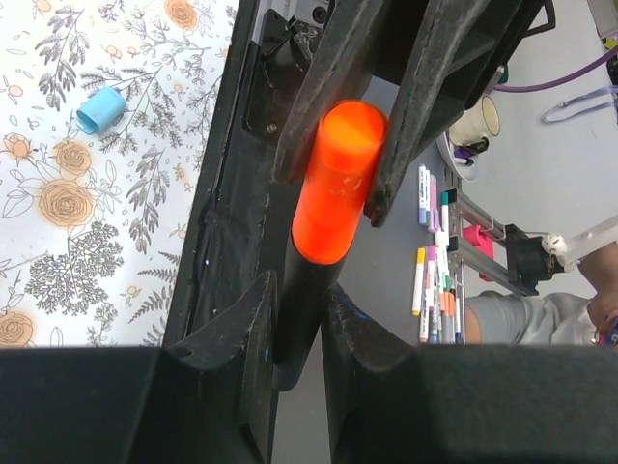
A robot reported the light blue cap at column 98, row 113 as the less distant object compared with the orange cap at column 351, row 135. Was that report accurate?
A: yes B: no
B
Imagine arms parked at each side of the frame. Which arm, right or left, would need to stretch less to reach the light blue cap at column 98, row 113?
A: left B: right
A
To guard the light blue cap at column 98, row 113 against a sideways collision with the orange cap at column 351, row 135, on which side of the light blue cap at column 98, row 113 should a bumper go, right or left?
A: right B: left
A
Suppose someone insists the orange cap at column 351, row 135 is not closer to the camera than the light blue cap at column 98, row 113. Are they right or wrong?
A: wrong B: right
A
